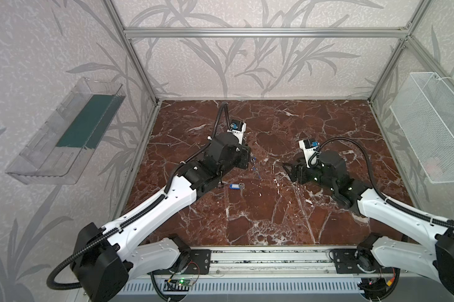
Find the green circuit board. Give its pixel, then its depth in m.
(179, 282), 0.717 m
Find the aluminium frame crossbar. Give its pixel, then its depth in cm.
(382, 33), 97.6 cm
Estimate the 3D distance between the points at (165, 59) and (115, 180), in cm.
57.5
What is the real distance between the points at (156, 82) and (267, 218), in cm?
86.6
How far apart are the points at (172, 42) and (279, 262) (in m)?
0.98
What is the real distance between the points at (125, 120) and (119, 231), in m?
0.72
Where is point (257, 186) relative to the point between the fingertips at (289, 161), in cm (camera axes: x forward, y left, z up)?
9.4, 11.5, -11.9
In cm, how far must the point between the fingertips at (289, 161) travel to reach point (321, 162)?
19.8
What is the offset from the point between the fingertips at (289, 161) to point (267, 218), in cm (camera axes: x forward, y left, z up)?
1.4, 7.7, -21.4
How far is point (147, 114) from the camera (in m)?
1.23
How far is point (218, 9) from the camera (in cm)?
91.9
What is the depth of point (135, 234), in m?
0.43
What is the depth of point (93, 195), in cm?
81.4
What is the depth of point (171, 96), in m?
1.28
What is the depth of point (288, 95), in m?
1.28
